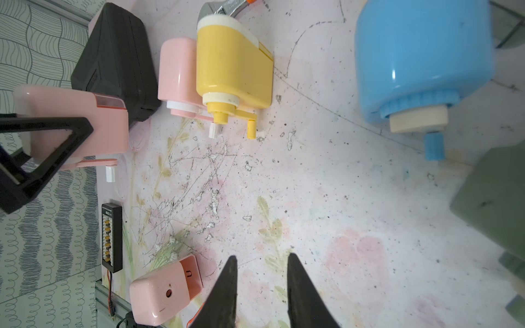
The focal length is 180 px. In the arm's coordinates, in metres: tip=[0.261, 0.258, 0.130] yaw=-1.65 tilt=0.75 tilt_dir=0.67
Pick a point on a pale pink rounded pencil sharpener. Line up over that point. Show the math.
Pale pink rounded pencil sharpener: pixel (163, 292)
Where the gripper would land: (320, 218)
Error right in the image ≈ -0.182 m
Error up in the image ≈ -0.098 m
Image right, in the arm's axes = (cos(yaw), sin(yaw)) = (cos(-1.65), sin(-1.65)) = (-0.079, -0.997)
Image up, in the arm's axes = (-sin(yaw), cos(yaw)) = (0.997, -0.079)
Move = error right · image right + error up · image up = -0.182 · (-0.079, -0.997) + (-0.098) · (0.997, -0.079) = (-0.083, 0.189) m
New position = tip + move = (0.261, 0.258) + (-0.083, 0.189) = (0.178, 0.447) m
Distance to move = √((-0.083)² + 0.189²) = 0.206 m
Already lined up (within 0.02 m)? 0.206 ≥ 0.02, so no
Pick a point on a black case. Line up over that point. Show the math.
Black case: pixel (113, 70)
Where the gripper would land: (320, 218)
Error right in the image ≈ -0.312 m
Error up in the image ≈ 0.201 m
Image right, in the arm's axes = (cos(yaw), sin(yaw)) = (cos(-1.65), sin(-1.65)) = (-0.079, -0.997)
Image up, in the arm's axes = (-sin(yaw), cos(yaw)) = (0.997, -0.079)
Move = error right · image right + error up · image up = -0.312 · (-0.079, -0.997) + 0.201 · (0.997, -0.079) = (0.225, 0.295) m
New position = tip + move = (0.261, 0.258) + (0.225, 0.295) = (0.486, 0.553) m
Distance to move = √(0.225² + 0.295²) = 0.371 m
Already lined up (within 0.02 m)? 0.371 ≥ 0.02, so no
